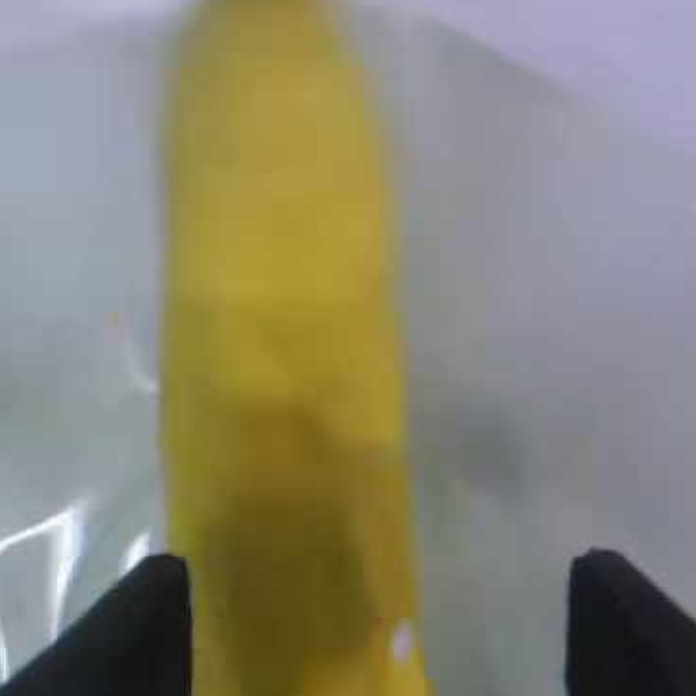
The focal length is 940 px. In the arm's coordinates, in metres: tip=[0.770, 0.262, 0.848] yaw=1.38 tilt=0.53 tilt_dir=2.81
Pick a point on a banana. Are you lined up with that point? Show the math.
Banana: pixel (289, 425)
Spot straight below the gripper: (347, 583)
Error right in the picture ≈ -0.012 m
Error up in the picture ≈ 0.029 m
Picture right, in the arm's axes = (cos(yaw), sin(yaw)) = (cos(1.38), sin(1.38)) = (0.190, 0.982)
Picture up, in the arm's axes = (-sin(yaw), cos(yaw)) = (-0.982, 0.190)
Move = error right × picture right + error up × picture up = -0.012 × (0.190, 0.982) + 0.029 × (-0.982, 0.190) = (-0.031, -0.006) m
Goal = tip + move = (0.770, 0.262) + (-0.031, -0.006) = (0.739, 0.256) m
Length of the move = √((-0.031)² + (-0.006)²) = 0.032 m
Lined up (within 0.02 m)? 0.032 ≥ 0.02, so no
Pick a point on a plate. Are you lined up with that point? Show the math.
Plate: pixel (651, 425)
Spot straight below the gripper: (347, 583)
Error right in the picture ≈ 0.066 m
Error up in the picture ≈ 0.034 m
Picture right, in the arm's axes = (cos(yaw), sin(yaw)) = (cos(1.38), sin(1.38)) = (0.190, 0.982)
Picture up, in the arm's axes = (-sin(yaw), cos(yaw)) = (-0.982, 0.190)
Move = error right × picture right + error up × picture up = 0.066 × (0.190, 0.982) + 0.034 × (-0.982, 0.190) = (-0.021, 0.071) m
Goal = tip + move = (0.770, 0.262) + (-0.021, 0.071) = (0.749, 0.333) m
Length of the move = √((-0.021)² + 0.071²) = 0.074 m
Lined up (within 0.02 m)? 0.074 ≥ 0.02, so no
